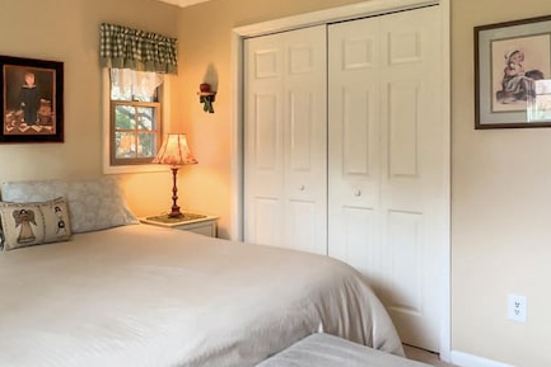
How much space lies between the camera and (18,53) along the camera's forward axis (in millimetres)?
3140

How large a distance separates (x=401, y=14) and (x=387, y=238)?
1.33m

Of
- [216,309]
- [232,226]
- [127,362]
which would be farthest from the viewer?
[232,226]

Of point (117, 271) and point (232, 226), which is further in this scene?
point (232, 226)

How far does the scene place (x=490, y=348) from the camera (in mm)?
2838

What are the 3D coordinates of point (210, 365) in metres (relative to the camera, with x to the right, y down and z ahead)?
(-0.20, 0.56, 1.57)

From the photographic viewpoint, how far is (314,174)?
3555 mm

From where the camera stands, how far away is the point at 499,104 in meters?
2.76

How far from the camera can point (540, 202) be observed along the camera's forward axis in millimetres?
2662

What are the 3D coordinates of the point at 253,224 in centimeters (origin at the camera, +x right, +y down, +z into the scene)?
(-16, 31, 391)

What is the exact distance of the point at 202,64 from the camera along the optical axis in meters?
4.08

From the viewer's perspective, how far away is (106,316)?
162cm

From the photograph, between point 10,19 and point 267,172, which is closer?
point 10,19

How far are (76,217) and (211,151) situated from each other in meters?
1.28

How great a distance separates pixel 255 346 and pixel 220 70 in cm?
265

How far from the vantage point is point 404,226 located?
3178 millimetres

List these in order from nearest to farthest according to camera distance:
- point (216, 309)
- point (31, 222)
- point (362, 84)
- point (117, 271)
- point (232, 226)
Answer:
1. point (216, 309)
2. point (117, 271)
3. point (31, 222)
4. point (362, 84)
5. point (232, 226)

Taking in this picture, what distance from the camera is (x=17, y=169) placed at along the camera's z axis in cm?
316

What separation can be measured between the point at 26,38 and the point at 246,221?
6.29 ft

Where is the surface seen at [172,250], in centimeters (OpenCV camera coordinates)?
(-52, 34, 261)

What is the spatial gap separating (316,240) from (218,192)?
915 millimetres

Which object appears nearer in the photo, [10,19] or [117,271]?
[117,271]

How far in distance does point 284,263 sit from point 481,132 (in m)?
1.31
